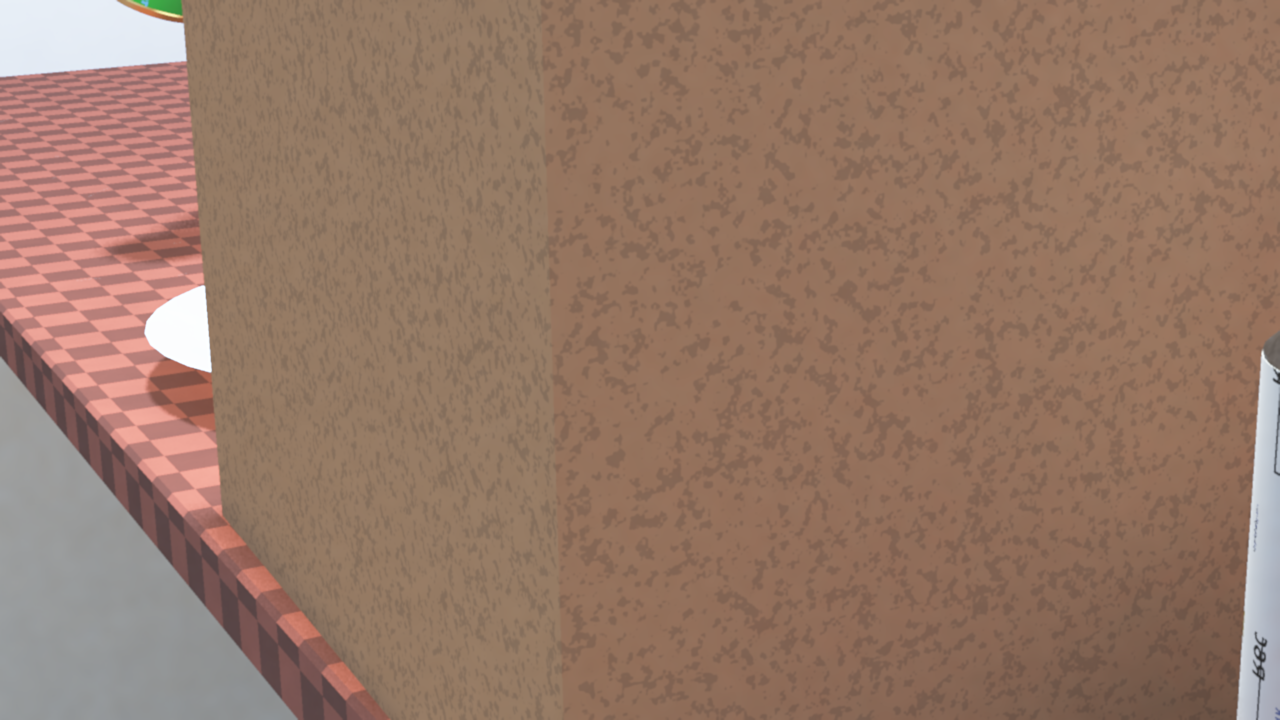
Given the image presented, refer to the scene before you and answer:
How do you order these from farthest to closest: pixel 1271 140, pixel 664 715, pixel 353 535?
pixel 353 535
pixel 1271 140
pixel 664 715

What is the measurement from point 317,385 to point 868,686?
0.630 ft

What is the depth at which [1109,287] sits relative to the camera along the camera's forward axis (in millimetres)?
489

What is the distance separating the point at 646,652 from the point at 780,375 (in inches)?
2.63

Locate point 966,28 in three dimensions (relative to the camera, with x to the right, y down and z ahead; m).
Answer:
(0.070, -0.071, 0.454)

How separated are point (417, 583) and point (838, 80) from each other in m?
0.177

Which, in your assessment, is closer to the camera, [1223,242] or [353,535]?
[1223,242]

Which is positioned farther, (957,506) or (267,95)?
(267,95)

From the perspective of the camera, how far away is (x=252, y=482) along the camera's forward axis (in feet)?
2.240

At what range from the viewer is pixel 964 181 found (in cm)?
46.4

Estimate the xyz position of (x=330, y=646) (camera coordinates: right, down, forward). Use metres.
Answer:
(-0.091, 0.084, 0.622)

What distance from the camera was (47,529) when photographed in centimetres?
181.6

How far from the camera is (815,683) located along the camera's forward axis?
1.577 ft

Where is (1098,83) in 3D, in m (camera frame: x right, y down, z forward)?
(0.103, -0.062, 0.473)

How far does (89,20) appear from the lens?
5.666 ft

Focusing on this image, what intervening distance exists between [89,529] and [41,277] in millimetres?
816

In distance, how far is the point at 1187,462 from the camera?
51.3 cm

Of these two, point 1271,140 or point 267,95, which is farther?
point 267,95

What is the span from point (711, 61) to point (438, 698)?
191 millimetres

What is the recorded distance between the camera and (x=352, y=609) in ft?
1.951

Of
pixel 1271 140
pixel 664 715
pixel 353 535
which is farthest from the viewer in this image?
pixel 353 535

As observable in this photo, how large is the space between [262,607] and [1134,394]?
29.0 cm

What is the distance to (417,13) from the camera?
476 millimetres
